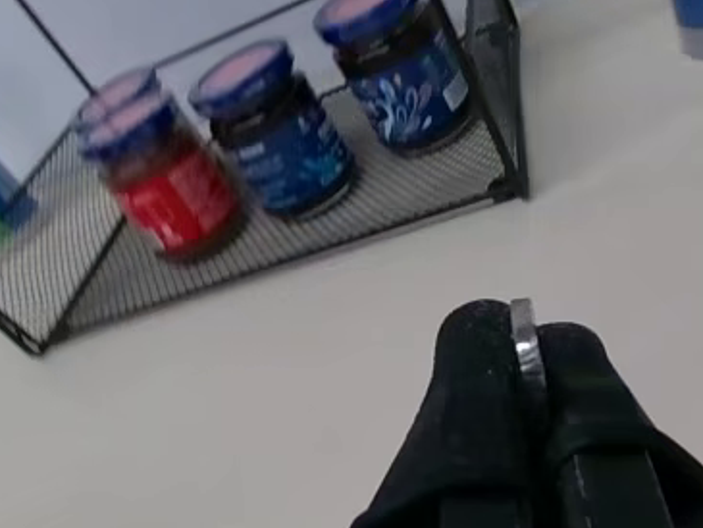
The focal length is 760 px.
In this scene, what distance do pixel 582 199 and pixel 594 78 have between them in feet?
0.332

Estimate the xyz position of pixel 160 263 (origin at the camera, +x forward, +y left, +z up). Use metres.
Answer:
(0.468, 0.112, 0.000)

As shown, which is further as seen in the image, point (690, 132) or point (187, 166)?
point (187, 166)

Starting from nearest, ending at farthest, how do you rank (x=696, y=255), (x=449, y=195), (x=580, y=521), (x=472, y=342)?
(x=580, y=521) → (x=472, y=342) → (x=696, y=255) → (x=449, y=195)

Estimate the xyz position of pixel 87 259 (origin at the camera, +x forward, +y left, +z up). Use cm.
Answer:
(52.7, 17.3, 0.2)

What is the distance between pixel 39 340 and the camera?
458mm

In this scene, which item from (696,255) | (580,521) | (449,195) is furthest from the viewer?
(449,195)

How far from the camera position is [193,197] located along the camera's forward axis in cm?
42.6

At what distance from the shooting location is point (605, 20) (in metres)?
0.427

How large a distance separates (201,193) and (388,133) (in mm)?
107

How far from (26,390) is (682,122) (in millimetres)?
366

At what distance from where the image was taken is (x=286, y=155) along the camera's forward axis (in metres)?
0.398

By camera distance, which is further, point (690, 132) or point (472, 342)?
point (690, 132)

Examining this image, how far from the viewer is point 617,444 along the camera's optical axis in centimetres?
6.4

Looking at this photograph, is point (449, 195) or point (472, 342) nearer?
point (472, 342)

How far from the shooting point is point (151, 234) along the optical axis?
43.5 centimetres

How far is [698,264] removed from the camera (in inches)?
10.34

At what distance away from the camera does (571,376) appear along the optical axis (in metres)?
0.077

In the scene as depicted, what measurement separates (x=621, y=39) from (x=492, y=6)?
0.078 meters

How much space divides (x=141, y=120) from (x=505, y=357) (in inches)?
14.10

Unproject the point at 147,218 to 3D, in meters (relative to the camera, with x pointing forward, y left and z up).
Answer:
(0.427, 0.109, 0.024)

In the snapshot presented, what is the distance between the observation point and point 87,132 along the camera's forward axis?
43.0 centimetres
